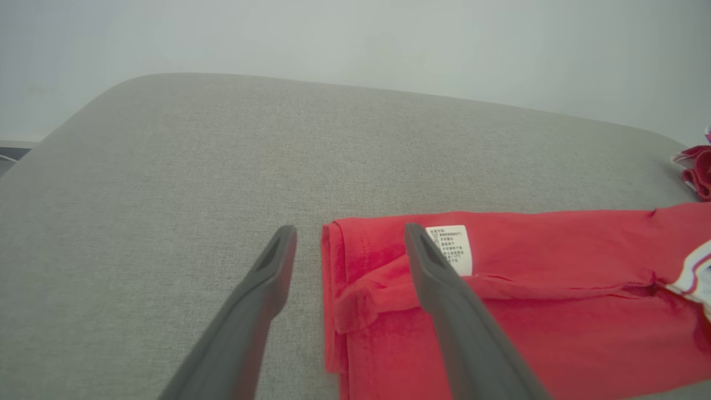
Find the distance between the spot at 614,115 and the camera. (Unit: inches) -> ~26.3 in
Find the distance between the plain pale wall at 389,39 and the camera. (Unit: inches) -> ~21.2 in
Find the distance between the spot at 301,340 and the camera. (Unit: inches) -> ~6.5 in
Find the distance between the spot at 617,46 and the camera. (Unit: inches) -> ~21.7 in
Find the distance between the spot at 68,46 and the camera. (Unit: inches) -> ~20.7 in
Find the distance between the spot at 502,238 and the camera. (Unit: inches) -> ~7.8 in
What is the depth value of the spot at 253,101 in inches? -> ~13.1 in
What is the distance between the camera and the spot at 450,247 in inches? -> ~6.4 in
